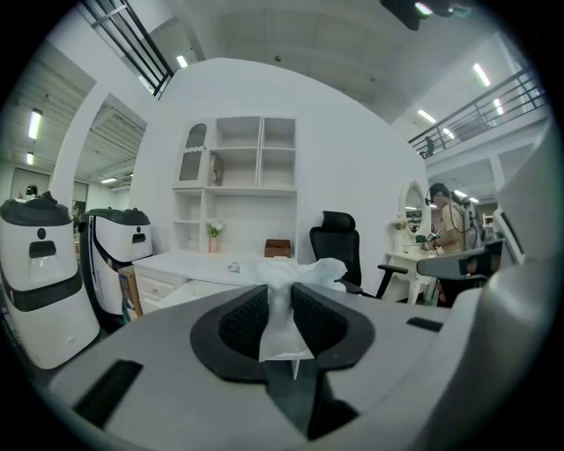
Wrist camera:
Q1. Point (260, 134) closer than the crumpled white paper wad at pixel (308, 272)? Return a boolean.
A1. false

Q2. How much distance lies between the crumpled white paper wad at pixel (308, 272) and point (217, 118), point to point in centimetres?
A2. 130.1 centimetres

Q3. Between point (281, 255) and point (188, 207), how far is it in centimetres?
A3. 90.8 centimetres

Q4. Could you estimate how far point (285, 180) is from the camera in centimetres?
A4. 112.7 centimetres

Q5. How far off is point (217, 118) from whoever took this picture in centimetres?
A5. 86.6 centimetres

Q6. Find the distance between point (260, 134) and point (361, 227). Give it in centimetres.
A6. 121.3 centimetres

